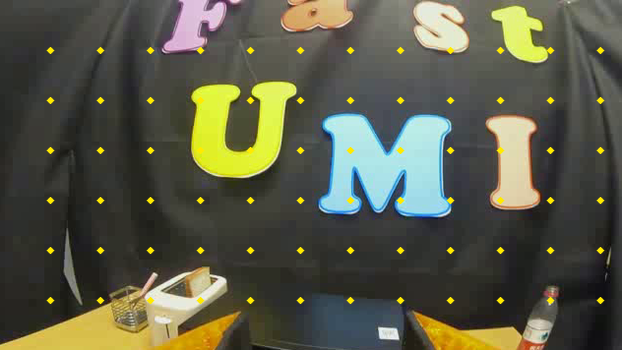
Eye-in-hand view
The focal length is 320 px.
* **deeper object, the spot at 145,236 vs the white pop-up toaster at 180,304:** The spot at 145,236
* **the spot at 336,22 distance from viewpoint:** 87.8 cm
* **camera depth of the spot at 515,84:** 77.2 cm
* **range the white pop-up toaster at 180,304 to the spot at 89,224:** 68.0 cm
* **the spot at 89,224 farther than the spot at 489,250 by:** 16.8 cm
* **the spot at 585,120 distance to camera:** 69.9 cm
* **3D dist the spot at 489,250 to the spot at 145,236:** 101.2 cm
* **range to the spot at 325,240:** 80.4 cm
